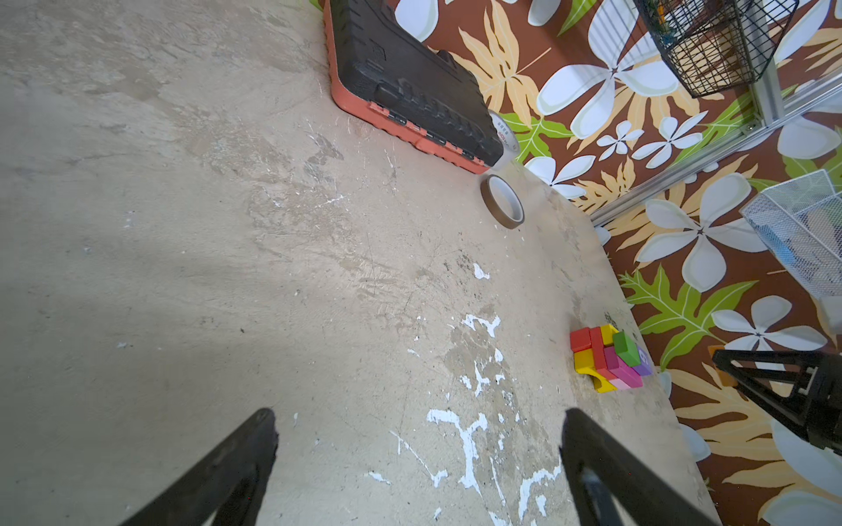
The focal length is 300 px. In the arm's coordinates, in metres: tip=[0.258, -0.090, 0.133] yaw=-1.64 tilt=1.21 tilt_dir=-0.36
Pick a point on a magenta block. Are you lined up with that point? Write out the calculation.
Magenta block: pixel (618, 367)
Where the gripper would land if lowered straight down: (287, 461)
Offset right in the picture ≈ 0.371 m
Offset up in the picture ≈ 0.104 m
Picture right, in the arm's axes = (cos(yaw), sin(yaw)) = (cos(-1.64), sin(-1.64)) = (-0.069, -0.998)
Picture up, in the arm's axes = (-sin(yaw), cos(yaw)) = (0.998, -0.069)
Move = offset right * picture right + offset up * picture up = 0.371 * (-0.069, -0.998) + 0.104 * (0.998, -0.069) = (0.078, -0.377) m
New position = tip + move = (0.258, -0.090) + (0.078, -0.377) = (0.336, -0.467) m
Length of the move = sqrt(0.078^2 + (-0.377)^2) = 0.385 m
Lined up (within 0.02 m)? 0.385 >= 0.02, so no
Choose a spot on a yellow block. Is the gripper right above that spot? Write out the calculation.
Yellow block: pixel (583, 358)
Where the gripper would land if lowered straight down: (287, 461)
Offset right in the picture ≈ 0.377 m
Offset up in the picture ≈ 0.128 m
Picture right, in the arm's axes = (cos(yaw), sin(yaw)) = (cos(-1.64), sin(-1.64)) = (-0.069, -0.998)
Picture up, in the arm's axes = (-sin(yaw), cos(yaw)) = (0.998, -0.069)
Move = offset right * picture right + offset up * picture up = 0.377 * (-0.069, -0.998) + 0.128 * (0.998, -0.069) = (0.102, -0.385) m
New position = tip + move = (0.258, -0.090) + (0.102, -0.385) = (0.360, -0.475) m
Length of the move = sqrt(0.102^2 + (-0.385)^2) = 0.398 m
Lined up (within 0.02 m)? 0.398 >= 0.02, so no
